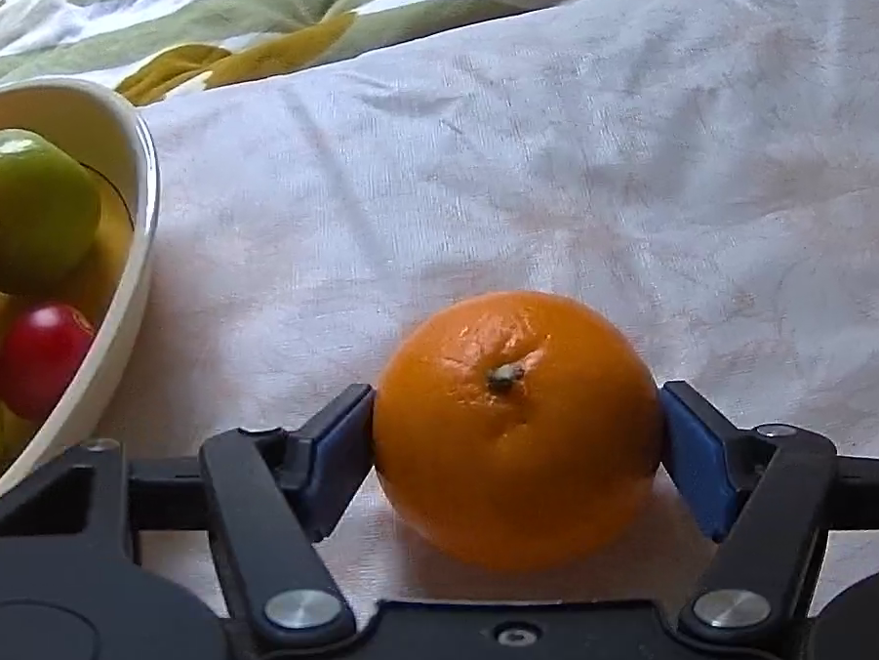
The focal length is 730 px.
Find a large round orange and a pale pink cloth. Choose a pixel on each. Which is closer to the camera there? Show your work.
Large round orange: at (519, 428), depth ≈ 12.1 cm
Pale pink cloth: at (729, 162), depth ≈ 22.5 cm
Compare the depths: 12.1 < 22.5
Answer: large round orange
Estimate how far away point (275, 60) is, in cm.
56.2
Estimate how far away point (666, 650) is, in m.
0.057
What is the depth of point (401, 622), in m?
0.061
